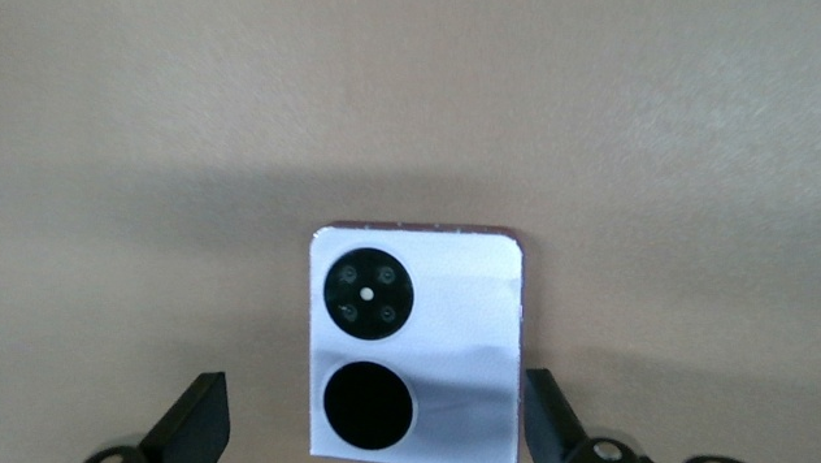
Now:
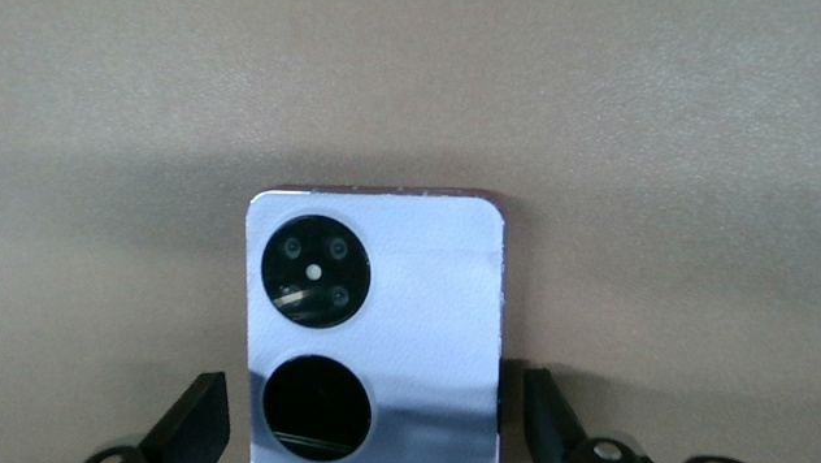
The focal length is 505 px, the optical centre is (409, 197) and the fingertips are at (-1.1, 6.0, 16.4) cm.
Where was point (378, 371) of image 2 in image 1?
[418, 375]
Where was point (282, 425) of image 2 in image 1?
[338, 420]
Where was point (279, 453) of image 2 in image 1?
[335, 443]
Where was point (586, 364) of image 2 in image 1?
[598, 351]
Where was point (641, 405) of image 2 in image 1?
[649, 384]
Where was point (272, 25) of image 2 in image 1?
[329, 87]
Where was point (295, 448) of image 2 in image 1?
[349, 438]
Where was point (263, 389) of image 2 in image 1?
[323, 389]
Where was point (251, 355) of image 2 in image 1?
[313, 361]
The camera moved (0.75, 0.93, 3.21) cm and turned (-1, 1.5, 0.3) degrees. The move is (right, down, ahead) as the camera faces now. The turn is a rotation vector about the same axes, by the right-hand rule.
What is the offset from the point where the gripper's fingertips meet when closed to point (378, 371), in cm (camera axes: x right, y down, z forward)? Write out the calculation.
Same point in image 1: (418, 375)
Lens distortion: small
Corrected for the turn = (418, 375) rotated by (1, -1.5, -0.3) degrees = (406, 365)
Shift in x = 406 - 378 = 28 px
Pixels from centre = 406 - 409 = -3 px
Depth = (focal length × move right - pixels from centre × move ahead) / shift = (505 × 0.75 - (-3) × 3.21) / 28 = (378.75 - (-9.63)) / 28 = 388.38 / 28 = 13.9 cm
Right of the camera = (x - centre x) × depth / focal length = (378 - 409) × 13.9 / 505 = -0.9 cm
Down from the camera = (y - centre y) × depth / focal length = (371 - 197) × 13.9 / 505 = 4.8 cm
From the fingertips = (right, down, depth) - fingertips = (-0.9, 4.8, 13.9) - (-1.1, 6.0, 16.4) = (0.2, -1.2, -2.5) cm
Is that point where the fingertips would close? maybe
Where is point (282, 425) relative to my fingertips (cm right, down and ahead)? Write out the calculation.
Same point in image 1: (338, 420)
Lens distortion: small
Corrected for the turn = (338, 420) rotated by (1, -1.5, -0.3) degrees = (326, 411)
Shift in x = 326 - 282 = 44 px
Pixels from centre = 326 - 409 = -83 px
Depth = (focal length × move right - pixels from centre × move ahead) / shift = (505 × 0.75 - (-83) × 3.21) / 44 = (378.75 - (-266.43)) / 44 = 645.18 / 44 = 14.7 cm
Right of the camera = (x - centre x) × depth / focal length = (282 - 409) × 14.7 / 505 = -3.7 cm
Down from the camera = (y - centre y) × depth / focal length = (425 - 197) × 14.7 / 505 = 6.6 cm
From the fingertips = (right, down, depth) - fingertips = (-3.7, 6.6, 14.7) - (-1.1, 6.0, 16.4) = (-2.6, 0.6, -1.7) cm
Is that point where the fingertips would close? maybe
